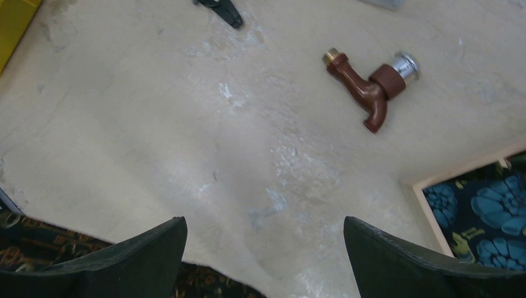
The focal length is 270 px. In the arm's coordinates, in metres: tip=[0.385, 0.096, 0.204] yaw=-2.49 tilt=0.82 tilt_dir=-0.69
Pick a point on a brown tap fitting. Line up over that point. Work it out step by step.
Brown tap fitting: at (373, 91)
Going straight down, the gripper lands at: (299, 189)
Offset right in the image ≈ 0.086 m
Offset up in the image ≈ 0.112 m
Image right, in the arm's axes = (cos(yaw), sin(yaw)) = (cos(-2.49), sin(-2.49)) = (-0.795, -0.606)
Image up, in the arm's axes = (-sin(yaw), cos(yaw)) = (0.606, -0.795)
Move = offset right · image right + offset up · image up = 0.086 · (-0.795, -0.606) + 0.112 · (0.606, -0.795) = (0.000, -0.141) m
Goal = tip + move = (0.385, 0.096) + (0.000, -0.141) = (0.385, -0.045) m
Length of the move = √(0.000² + (-0.141)²) = 0.141 m
Lined up before the move (within 0.02 m)? 0.141 ≥ 0.02, so no
